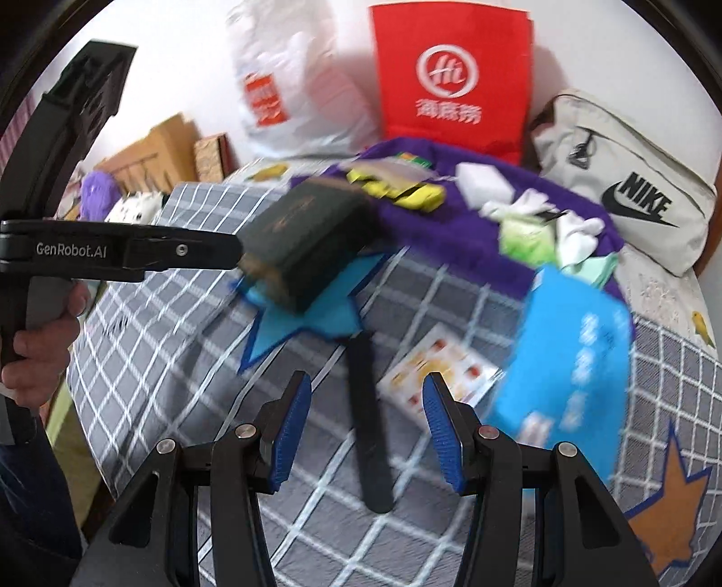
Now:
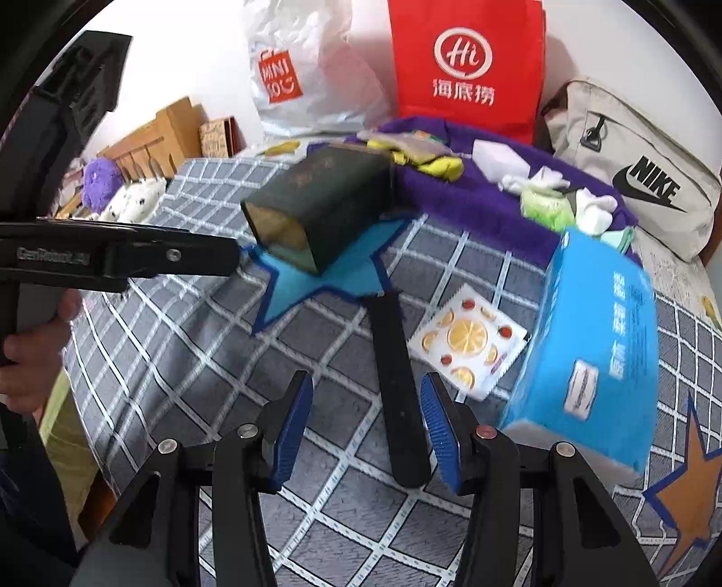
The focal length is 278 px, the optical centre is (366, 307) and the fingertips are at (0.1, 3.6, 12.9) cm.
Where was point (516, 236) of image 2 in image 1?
[492, 271]
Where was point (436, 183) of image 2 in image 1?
[412, 217]
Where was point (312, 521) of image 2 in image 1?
[294, 538]
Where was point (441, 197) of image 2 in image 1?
[417, 232]
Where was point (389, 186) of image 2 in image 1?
[366, 221]
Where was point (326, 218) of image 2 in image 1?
[307, 257]
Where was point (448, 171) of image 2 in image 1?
[427, 202]
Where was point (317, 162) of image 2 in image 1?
[294, 203]
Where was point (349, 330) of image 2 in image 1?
[326, 369]
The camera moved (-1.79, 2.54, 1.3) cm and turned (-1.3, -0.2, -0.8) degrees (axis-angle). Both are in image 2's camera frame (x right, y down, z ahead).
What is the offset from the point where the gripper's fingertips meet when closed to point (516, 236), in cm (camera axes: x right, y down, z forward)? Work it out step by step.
Same point in image 1: (492, 271)
Lens distortion: too large to triangulate
Estimated depth ≈ 20.6 cm
Right of the camera ≈ 12.7 cm
Down from the camera ≈ -6.0 cm
From the fingertips = (right, down, depth) - fingertips = (12.7, -6.0, 20.6) - (0.1, 3.6, 12.9) = (12.6, -9.6, 7.7) cm
Between the fingers? no
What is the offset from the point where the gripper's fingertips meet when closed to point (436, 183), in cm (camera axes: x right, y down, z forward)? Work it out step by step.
Same point in image 1: (412, 217)
Lens distortion: too large to triangulate
Estimated depth ≈ 22.5 cm
Right of the camera ≈ 6.2 cm
Down from the camera ≈ -11.0 cm
From the fingertips = (right, down, depth) - fingertips = (6.2, -11.0, 22.5) - (0.1, 3.6, 12.9) = (6.1, -14.6, 9.6) cm
Between the fingers? no
